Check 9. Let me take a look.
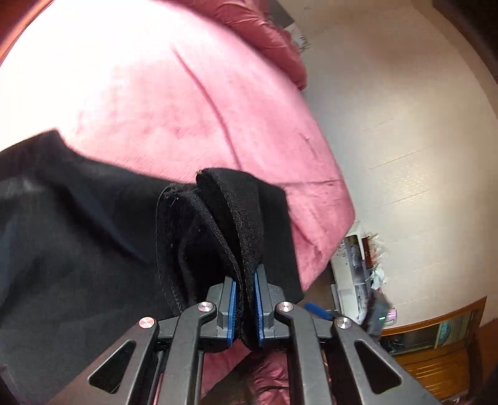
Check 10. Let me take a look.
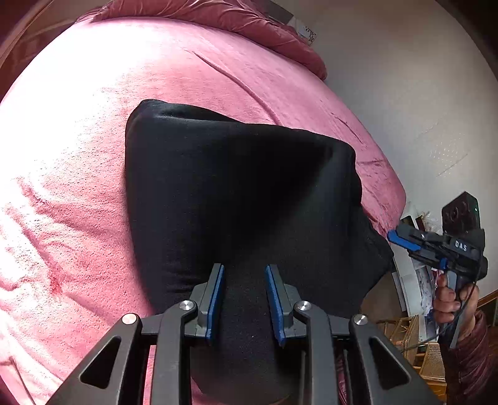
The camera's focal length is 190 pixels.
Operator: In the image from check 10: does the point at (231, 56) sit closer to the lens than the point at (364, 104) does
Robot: Yes.
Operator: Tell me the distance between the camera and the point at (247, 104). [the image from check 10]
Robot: Approximately 12.5 inches.
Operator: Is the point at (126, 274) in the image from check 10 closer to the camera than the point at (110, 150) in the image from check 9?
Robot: Yes.
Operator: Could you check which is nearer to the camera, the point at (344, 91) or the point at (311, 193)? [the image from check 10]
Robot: The point at (311, 193).
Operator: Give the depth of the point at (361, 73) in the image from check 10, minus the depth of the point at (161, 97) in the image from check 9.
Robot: 38.8 inches.
